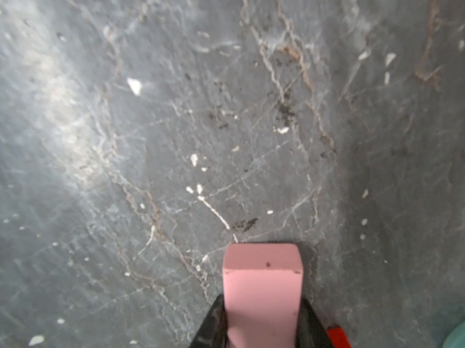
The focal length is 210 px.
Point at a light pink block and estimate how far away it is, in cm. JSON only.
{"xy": [263, 269], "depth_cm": 7.6}
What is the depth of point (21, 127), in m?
0.065
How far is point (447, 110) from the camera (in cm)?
8.6
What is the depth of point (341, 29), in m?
0.070
